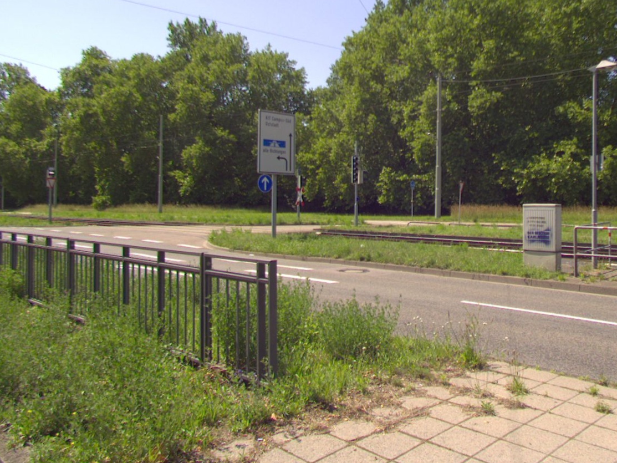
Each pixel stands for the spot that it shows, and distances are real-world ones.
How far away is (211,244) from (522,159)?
3130 centimetres

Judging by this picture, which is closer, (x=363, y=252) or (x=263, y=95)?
(x=363, y=252)

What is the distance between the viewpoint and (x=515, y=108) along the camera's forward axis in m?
46.9

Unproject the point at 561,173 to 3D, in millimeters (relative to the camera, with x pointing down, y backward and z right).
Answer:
(-4195, -39201, 18921)

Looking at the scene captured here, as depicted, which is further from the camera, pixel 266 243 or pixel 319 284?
pixel 266 243

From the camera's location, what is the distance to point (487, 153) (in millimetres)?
46407

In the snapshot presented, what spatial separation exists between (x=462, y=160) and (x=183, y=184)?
122 feet

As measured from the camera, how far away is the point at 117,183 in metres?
75.8

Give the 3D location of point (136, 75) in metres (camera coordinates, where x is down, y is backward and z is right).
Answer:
(-20.36, -76.83, -22.86)

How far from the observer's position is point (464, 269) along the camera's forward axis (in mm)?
12288

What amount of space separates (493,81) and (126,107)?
48568 mm

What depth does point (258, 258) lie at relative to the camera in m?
17.8

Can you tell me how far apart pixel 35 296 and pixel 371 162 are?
185 ft

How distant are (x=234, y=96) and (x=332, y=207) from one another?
1981 cm

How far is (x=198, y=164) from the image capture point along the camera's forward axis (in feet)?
226

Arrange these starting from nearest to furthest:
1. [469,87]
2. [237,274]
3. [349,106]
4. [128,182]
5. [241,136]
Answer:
[237,274] → [469,87] → [349,106] → [241,136] → [128,182]

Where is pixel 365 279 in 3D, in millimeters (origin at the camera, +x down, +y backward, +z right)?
(993, -11800, 1230)

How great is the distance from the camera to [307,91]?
77981 millimetres

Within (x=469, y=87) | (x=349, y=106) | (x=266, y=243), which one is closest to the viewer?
(x=266, y=243)

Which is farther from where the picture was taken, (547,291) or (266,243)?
(266,243)

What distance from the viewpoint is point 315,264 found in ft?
51.9

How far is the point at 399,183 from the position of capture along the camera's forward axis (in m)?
51.0

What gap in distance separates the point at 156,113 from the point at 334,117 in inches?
1208
